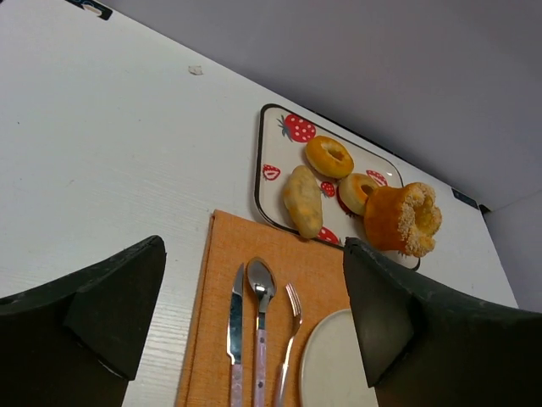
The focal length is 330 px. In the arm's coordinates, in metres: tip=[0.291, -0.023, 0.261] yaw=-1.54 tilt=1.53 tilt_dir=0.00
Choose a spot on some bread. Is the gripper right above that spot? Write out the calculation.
Bread: at (301, 197)
Where the gripper would land: (129, 352)
Offset right in the image ≈ 0.184 m
Offset up in the image ≈ 0.230 m
Image right, in the arm's axes = (cos(yaw), sin(yaw)) = (cos(-1.54), sin(-1.54)) = (0.031, -1.000)
Image up, in the arm's axes = (-sin(yaw), cos(yaw)) = (1.000, 0.031)
Move = offset right * image right + offset up * image up = 0.184 * (0.031, -1.000) + 0.230 * (1.000, 0.031) = (0.236, -0.177) m
Target = tip + move = (0.291, -0.023) + (0.236, -0.177) = (0.527, -0.200) m
Distance to move = sqrt(0.236^2 + (-0.177)^2) = 0.295 m
Lined up (within 0.02 m)? 0.295 >= 0.02, so no
